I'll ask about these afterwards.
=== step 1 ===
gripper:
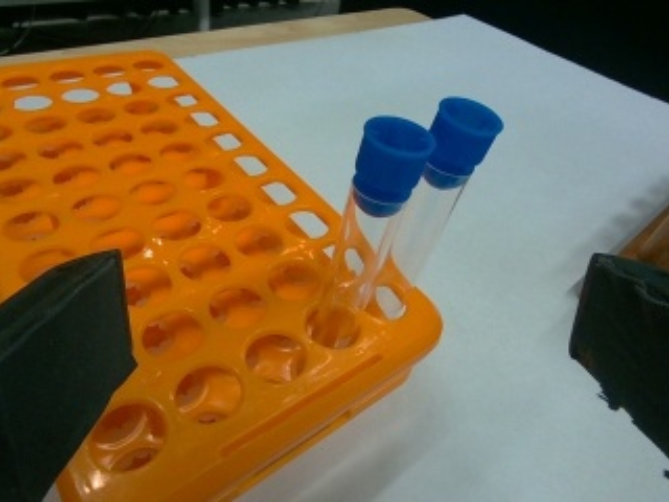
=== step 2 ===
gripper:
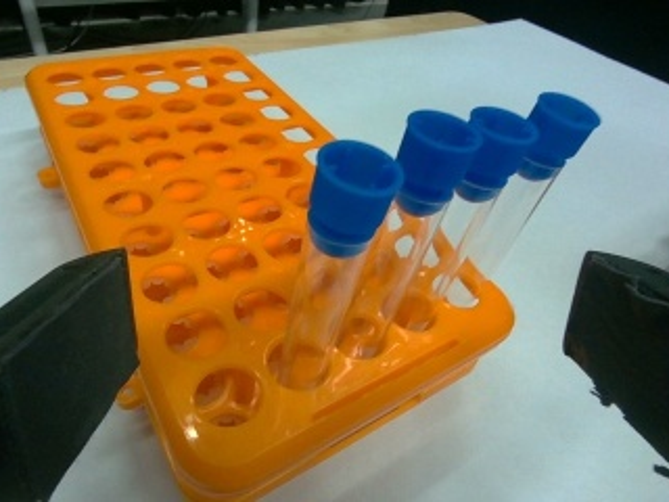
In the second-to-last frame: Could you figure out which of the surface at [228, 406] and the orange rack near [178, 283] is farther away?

For the surface at [228, 406] versus the orange rack near [178, 283], the deeper object is the orange rack near [178, 283].

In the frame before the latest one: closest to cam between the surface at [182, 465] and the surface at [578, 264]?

Depth-wise, of the surface at [182, 465] and the surface at [578, 264], the nearer is the surface at [182, 465].

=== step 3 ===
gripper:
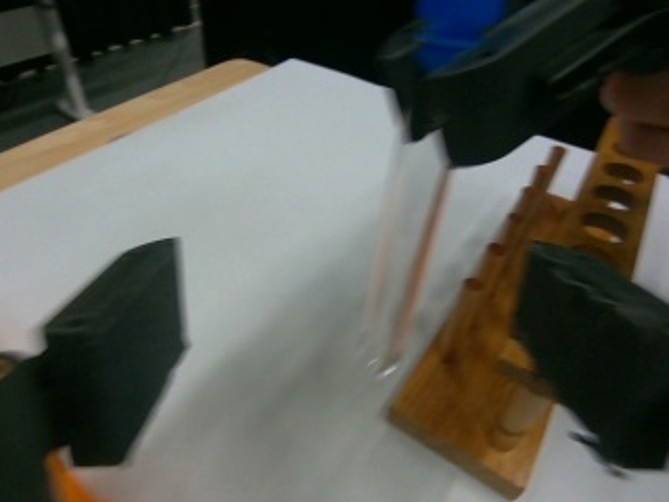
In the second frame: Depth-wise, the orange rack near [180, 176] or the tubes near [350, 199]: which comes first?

Comparing how far the orange rack near [180, 176] and the tubes near [350, 199] are from the camera, the nearer is the tubes.

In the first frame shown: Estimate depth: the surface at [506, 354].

Measured from the camera, the surface at [506, 354] is 0.217 m away.

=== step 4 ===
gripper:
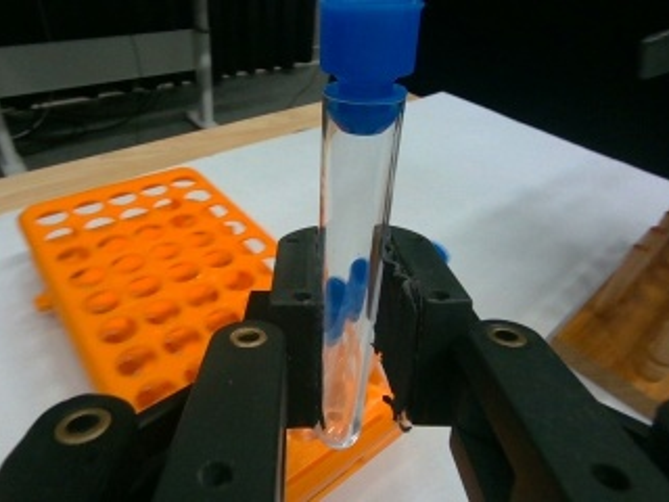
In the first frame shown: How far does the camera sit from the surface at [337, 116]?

The camera is separated from the surface at [337, 116] by 0.354 m.

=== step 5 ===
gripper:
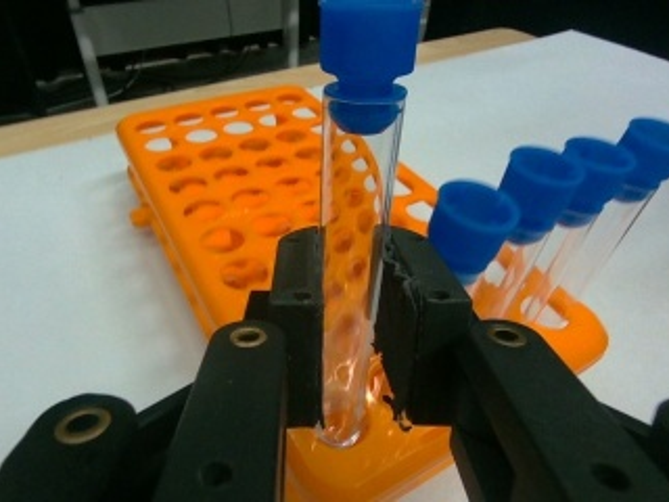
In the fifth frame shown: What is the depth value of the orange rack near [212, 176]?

Measured from the camera, the orange rack near [212, 176] is 0.222 m away.

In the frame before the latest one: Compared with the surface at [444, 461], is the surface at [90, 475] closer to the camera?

yes

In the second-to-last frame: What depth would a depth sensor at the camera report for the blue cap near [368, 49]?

As far as I can tell, the blue cap near [368, 49] is 0.061 m from the camera.

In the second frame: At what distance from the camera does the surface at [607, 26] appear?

The surface at [607, 26] sits 0.952 m from the camera.

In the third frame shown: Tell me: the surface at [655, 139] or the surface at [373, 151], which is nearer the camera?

Comparing how far the surface at [655, 139] and the surface at [373, 151] are from the camera, the nearer is the surface at [655, 139].

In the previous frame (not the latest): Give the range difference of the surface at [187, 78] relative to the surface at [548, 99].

The depth of the surface at [187, 78] minus the depth of the surface at [548, 99] comes out to 1.199 m.

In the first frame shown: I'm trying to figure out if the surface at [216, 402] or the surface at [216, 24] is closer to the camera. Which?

The surface at [216, 402] and the surface at [216, 24] differ in depth, and the closer of them is the surface at [216, 402].

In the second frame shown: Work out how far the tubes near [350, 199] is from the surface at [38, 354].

Between the tubes near [350, 199] and the surface at [38, 354], the distance is 0.053 m.

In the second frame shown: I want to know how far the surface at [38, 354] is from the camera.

Looking through the camera, the surface at [38, 354] is about 0.059 m away.

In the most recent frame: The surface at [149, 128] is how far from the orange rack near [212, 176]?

Taking depth into account, the orange rack near [212, 176] and the surface at [149, 128] are 0.072 m apart.

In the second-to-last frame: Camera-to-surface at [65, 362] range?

The distance from the camera to the surface at [65, 362] is 0.248 m.

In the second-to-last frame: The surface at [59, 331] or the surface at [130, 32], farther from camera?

Depth comparison of the surface at [59, 331] and the surface at [130, 32]: the farther is the surface at [130, 32].

